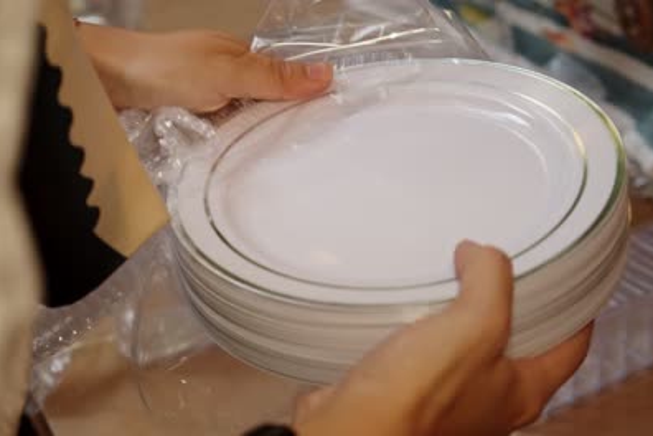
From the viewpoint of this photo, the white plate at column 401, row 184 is 77.9 centimetres away.
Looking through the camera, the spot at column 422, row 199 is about 76.6 centimetres away.
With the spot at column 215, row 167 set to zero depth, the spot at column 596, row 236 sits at -12.1 centimetres.
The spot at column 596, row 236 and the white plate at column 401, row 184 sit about 11.5 centimetres from each other.
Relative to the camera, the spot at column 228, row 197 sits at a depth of 79.7 centimetres.
